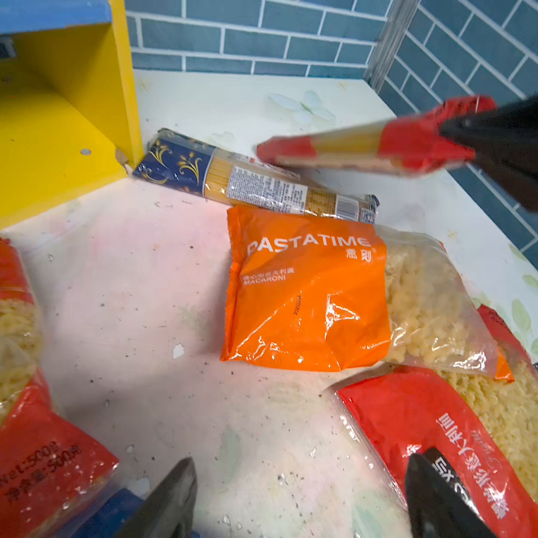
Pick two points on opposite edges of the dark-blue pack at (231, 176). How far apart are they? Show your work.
True size ≈ 26.5 cm
Edges: (146, 152), (375, 217)
Size in the image = √((375 - 146)² + (217 - 152)²) = 238 px
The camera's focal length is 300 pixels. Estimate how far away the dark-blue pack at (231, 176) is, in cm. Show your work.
Distance from the camera = focal length · true size / size in the image = 300 · 26.5 / 238 = 33.4 cm
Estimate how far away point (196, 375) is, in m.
0.25
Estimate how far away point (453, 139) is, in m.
0.19
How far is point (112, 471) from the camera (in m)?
0.17
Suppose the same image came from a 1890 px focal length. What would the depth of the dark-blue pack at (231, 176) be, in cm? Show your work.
Distance from the camera = focal length · true size / size in the image = 1890 · 26.5 / 238 = 210.4 cm
